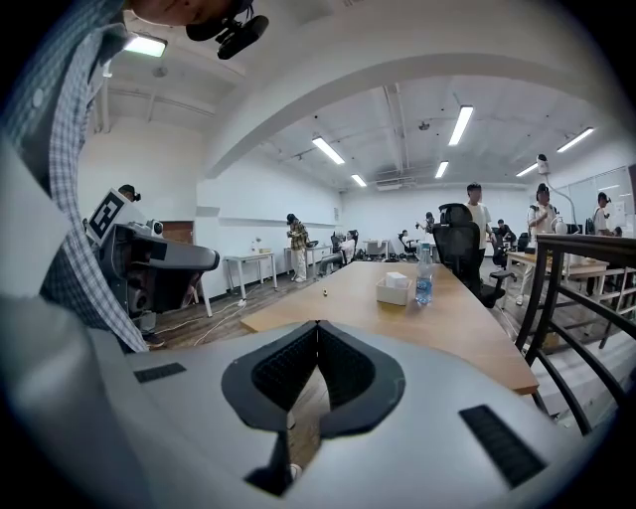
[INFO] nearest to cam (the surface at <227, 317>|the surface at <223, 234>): surface at <227, 317>
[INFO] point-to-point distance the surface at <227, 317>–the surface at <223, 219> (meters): 1.79
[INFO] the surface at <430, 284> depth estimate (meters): 0.48
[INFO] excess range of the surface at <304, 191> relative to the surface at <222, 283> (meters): 2.03
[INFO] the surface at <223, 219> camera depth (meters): 2.55
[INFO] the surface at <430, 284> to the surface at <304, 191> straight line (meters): 4.58
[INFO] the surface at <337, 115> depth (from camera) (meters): 2.37
